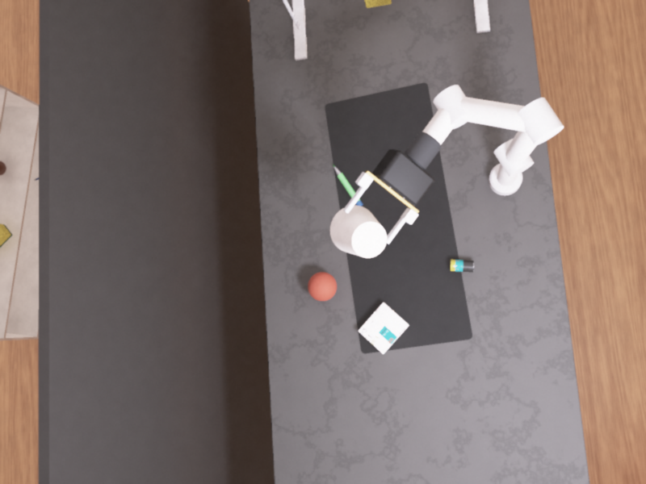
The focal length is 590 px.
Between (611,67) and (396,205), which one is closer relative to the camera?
(396,205)

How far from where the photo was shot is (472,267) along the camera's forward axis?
1309mm

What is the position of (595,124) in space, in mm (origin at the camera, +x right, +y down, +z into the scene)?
(980, -423, 2132)

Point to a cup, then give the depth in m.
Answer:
[358,232], 1.023 m

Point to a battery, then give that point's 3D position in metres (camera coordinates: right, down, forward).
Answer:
[462, 265], at (0.309, 0.053, 1.314)

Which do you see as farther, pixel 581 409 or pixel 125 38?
pixel 581 409

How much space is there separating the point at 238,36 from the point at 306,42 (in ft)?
2.335

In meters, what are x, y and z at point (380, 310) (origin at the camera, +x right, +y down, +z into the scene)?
(0.131, 0.154, 1.340)

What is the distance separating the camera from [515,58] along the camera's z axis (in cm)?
137.5

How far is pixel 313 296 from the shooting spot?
135.2 cm

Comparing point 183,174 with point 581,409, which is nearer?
point 183,174

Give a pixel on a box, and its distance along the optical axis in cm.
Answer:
(383, 327), 133.4 cm

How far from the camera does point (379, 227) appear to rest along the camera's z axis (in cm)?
103.1

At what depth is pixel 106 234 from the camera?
1.160 m

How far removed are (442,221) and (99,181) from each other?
0.743 m

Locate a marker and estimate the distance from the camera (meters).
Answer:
[346,185], 1.405 meters

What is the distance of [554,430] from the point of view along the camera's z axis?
1.257m

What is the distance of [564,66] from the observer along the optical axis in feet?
7.156

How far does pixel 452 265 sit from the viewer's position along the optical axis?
131.8cm

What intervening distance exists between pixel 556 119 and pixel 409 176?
0.835 feet

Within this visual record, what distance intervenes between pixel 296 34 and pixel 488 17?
0.463 metres
